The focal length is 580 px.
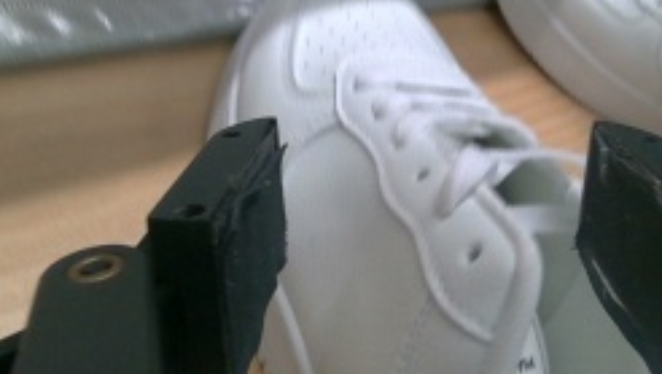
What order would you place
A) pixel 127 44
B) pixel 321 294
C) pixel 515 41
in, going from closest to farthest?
pixel 321 294 → pixel 127 44 → pixel 515 41

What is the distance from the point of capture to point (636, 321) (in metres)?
0.089

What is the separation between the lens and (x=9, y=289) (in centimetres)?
18.4

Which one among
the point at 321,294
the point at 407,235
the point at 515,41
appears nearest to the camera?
the point at 407,235

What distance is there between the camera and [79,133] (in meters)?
0.222

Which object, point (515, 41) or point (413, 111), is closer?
point (413, 111)

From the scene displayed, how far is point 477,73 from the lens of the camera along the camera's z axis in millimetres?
330

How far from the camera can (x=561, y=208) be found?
6.45 inches

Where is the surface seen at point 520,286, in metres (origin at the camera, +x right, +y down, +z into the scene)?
(0.039, 0.020, 0.115)

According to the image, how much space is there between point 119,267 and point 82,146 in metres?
0.157

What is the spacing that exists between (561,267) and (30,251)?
164mm

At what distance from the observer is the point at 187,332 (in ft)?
0.272

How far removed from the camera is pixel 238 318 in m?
0.086

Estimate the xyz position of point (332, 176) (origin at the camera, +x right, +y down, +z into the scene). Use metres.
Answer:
(0.001, -0.003, 0.170)

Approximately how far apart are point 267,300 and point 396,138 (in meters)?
0.077

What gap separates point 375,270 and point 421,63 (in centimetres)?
9.0

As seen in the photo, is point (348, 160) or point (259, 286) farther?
point (348, 160)

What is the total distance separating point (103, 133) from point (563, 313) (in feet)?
0.571

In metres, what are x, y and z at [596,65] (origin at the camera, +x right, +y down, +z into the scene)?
(0.160, -0.073, 0.333)

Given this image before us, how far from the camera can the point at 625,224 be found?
0.299ft

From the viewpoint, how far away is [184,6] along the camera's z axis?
0.271m

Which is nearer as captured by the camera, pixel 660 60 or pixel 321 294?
pixel 321 294

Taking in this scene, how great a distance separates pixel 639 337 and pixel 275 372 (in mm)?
121
